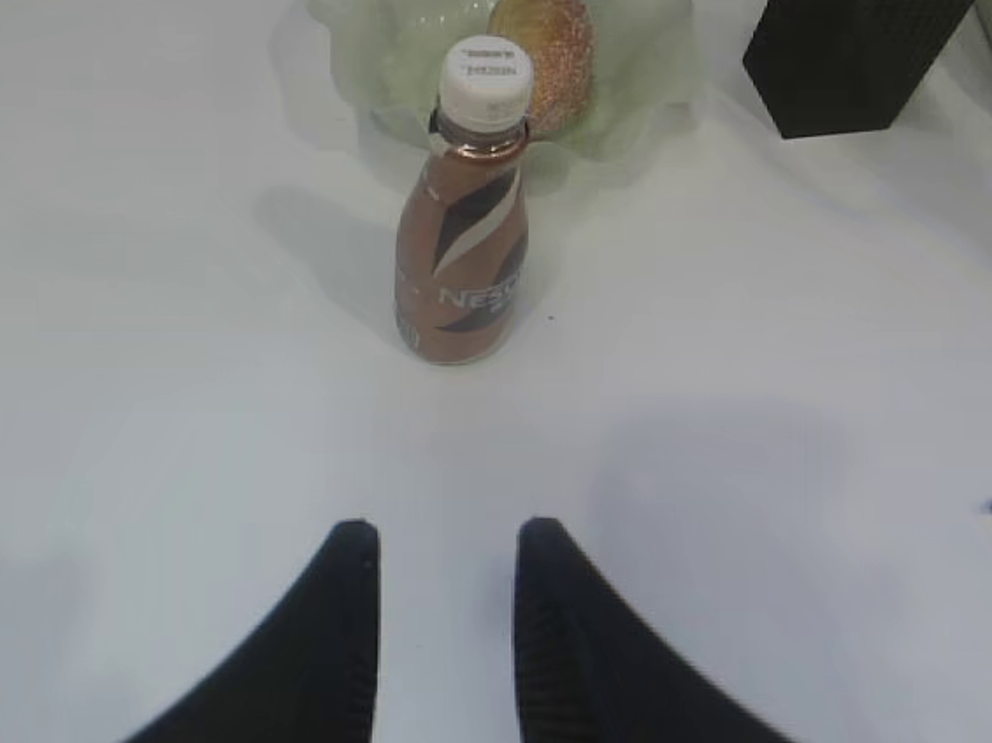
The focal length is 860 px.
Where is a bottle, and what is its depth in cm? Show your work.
Pixel: (462, 225)
Edges: (415, 188), (526, 214)
Span in pixels = sqrt((526 - 415)^2 + (214 - 188)^2) = 114 px
Real span ≈ 4.7 cm
Distance = focal length * real span / span in pixels = 860 * 4.7 / 114 = 35.5 cm
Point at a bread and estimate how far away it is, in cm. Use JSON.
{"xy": [541, 14], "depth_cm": 47.3}
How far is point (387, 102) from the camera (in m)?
0.496
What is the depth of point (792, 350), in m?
0.442
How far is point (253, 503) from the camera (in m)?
0.384
